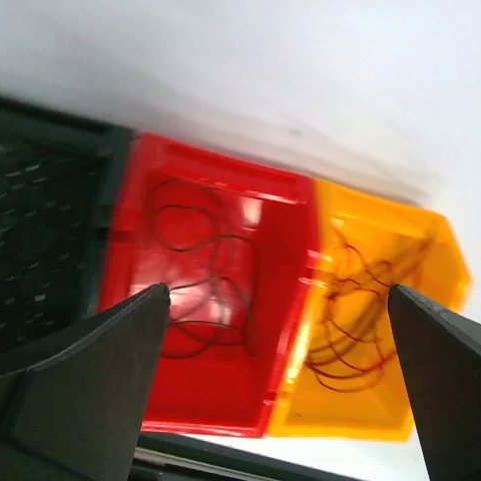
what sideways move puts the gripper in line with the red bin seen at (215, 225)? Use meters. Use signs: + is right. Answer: -0.047
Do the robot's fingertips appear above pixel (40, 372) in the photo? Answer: yes
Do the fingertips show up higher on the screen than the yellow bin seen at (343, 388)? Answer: yes
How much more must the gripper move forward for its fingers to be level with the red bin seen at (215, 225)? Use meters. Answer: 0.113
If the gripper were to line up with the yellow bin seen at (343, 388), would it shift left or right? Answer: right
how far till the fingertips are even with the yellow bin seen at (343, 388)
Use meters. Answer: 0.033
